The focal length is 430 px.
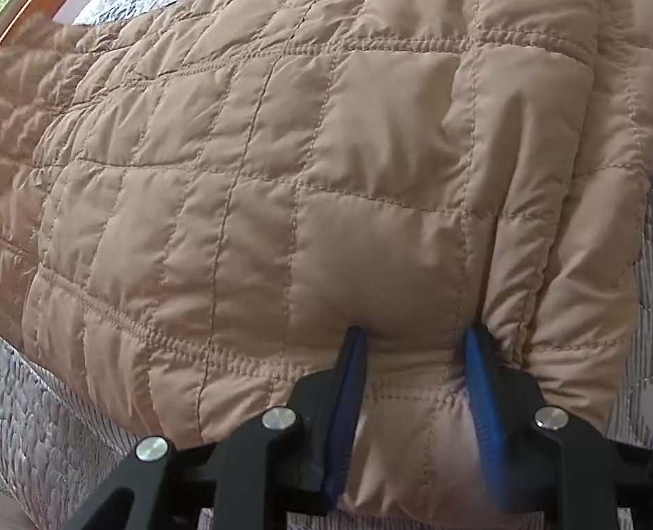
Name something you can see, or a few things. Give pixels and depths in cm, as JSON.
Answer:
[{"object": "tan quilted jacket", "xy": [307, 144], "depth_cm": 13.1}]

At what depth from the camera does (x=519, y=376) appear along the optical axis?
88mm

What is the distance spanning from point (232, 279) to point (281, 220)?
0.024 meters

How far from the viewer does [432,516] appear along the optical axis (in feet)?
0.338

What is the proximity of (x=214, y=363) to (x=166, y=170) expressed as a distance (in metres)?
0.078

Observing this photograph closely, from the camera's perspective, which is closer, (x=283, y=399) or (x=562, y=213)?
(x=562, y=213)

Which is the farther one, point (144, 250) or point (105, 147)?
point (105, 147)

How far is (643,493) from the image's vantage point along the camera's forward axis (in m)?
0.054

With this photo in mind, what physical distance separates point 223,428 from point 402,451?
5.7 cm

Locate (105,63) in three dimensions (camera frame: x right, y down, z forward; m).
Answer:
(-0.174, -0.143, 0.262)

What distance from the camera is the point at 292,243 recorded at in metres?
0.127

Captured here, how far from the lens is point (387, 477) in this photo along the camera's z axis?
0.353 feet

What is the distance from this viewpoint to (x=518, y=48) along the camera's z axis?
0.351ft

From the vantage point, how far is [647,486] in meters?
0.053

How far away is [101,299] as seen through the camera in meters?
0.162

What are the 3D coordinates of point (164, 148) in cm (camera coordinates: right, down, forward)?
(-7.0, -4.7, 16.6)

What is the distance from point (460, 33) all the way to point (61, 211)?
205 mm

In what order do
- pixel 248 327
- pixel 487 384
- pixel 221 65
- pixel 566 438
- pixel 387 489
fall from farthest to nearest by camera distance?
1. pixel 221 65
2. pixel 248 327
3. pixel 387 489
4. pixel 487 384
5. pixel 566 438
